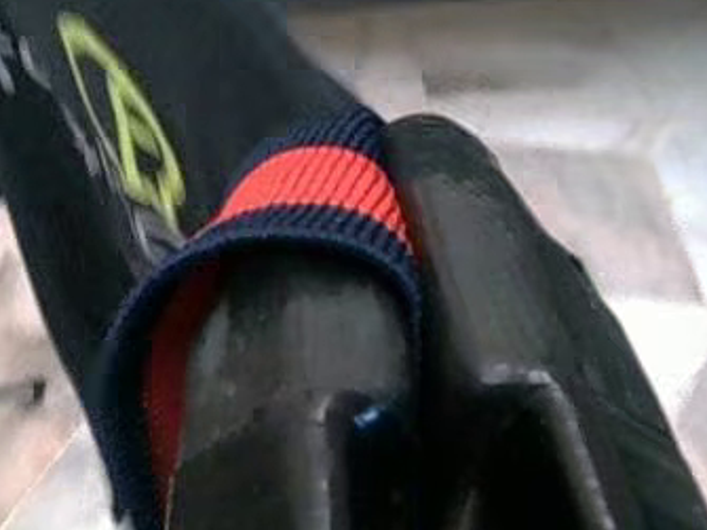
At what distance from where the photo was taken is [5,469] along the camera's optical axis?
0.901m

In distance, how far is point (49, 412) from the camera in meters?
0.948

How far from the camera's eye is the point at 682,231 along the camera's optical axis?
111.0 centimetres

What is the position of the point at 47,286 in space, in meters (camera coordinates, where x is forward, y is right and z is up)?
(0.428, -0.158, -0.011)

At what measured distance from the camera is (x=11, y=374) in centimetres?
99.0

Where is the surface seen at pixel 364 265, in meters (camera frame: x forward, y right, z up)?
(0.066, 0.001, 0.000)

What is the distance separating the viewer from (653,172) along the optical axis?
3.905 feet

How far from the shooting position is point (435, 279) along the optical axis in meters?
0.068

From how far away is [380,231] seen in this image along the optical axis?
0.221 ft

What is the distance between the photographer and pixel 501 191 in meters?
0.077

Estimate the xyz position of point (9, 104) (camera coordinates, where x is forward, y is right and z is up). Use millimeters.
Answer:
(369, -155, 72)

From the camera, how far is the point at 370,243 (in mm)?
66
